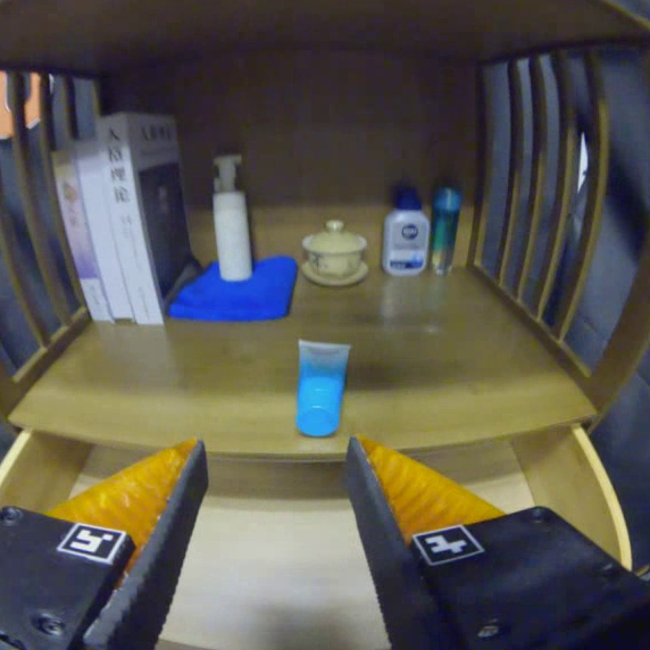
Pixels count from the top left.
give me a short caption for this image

Gripper facing a wooden shelf of toiletries

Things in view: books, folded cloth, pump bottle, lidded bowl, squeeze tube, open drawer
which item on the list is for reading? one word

Books

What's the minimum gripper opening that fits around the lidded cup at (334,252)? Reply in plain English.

It's about 79 mm across.

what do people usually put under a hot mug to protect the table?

A coaster

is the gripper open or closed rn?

The gripper is open.

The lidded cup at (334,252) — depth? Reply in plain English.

It's 443 mm away.

